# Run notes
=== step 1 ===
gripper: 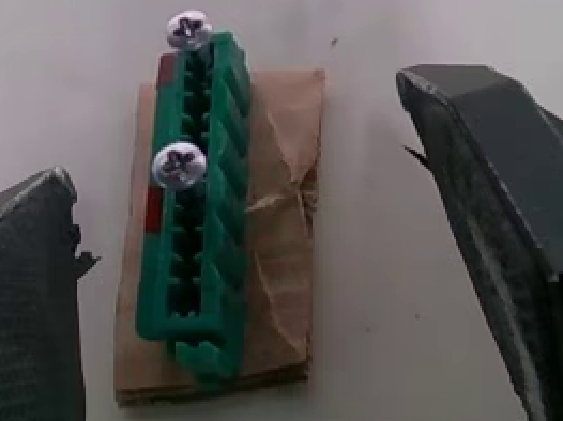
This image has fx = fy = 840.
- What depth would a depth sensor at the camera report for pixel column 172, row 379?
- approx. 10.5 centimetres
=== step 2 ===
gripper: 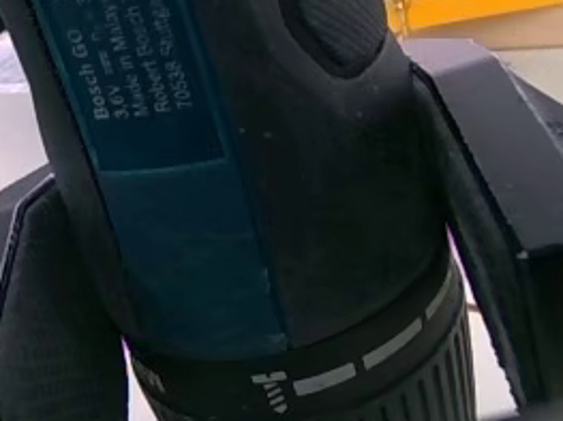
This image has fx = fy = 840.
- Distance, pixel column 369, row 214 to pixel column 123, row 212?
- approx. 2.2 centimetres
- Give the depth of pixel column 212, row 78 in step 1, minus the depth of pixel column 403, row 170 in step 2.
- 3.0 centimetres
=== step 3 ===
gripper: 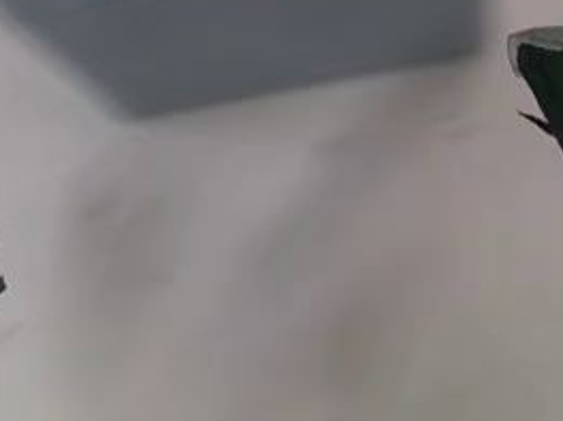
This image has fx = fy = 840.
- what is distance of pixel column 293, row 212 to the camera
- approx. 13.5 centimetres
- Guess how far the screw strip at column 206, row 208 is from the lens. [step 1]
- approx. 9.5 centimetres
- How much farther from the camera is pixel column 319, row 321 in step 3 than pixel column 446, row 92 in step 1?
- 3.0 centimetres
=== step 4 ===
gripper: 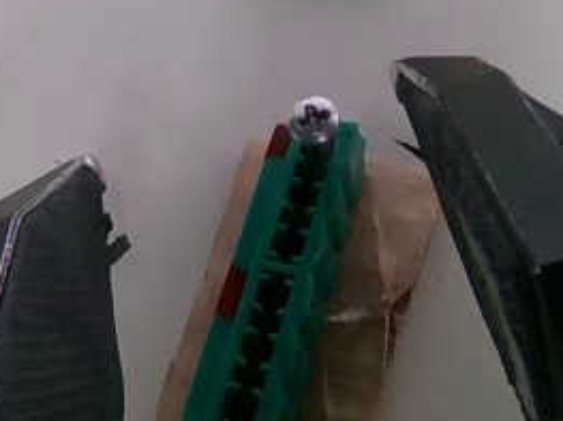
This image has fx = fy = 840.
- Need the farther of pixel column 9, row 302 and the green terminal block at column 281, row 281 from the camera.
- the green terminal block at column 281, row 281
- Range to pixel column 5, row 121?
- approx. 14.1 centimetres
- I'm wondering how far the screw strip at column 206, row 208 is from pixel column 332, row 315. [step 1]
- approx. 2.2 centimetres
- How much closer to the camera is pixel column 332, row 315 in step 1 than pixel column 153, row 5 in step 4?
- 4.0 centimetres
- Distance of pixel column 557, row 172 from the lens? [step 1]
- approx. 7.6 centimetres
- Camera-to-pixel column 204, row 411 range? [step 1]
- approx. 10.6 centimetres
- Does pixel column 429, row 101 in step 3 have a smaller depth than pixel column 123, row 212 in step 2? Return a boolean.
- false
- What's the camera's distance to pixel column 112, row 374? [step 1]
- approx. 10.8 centimetres
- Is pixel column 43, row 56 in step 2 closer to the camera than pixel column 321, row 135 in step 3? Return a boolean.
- true
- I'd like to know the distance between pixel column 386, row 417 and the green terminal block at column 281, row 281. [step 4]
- approx. 2.4 centimetres
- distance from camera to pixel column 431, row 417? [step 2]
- approx. 9.1 centimetres
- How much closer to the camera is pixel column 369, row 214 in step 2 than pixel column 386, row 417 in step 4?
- 3.5 centimetres
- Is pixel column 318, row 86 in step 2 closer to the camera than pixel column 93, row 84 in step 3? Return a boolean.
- true
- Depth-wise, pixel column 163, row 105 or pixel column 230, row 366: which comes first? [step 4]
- pixel column 230, row 366
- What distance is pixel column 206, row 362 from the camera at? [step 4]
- approx. 10.0 centimetres
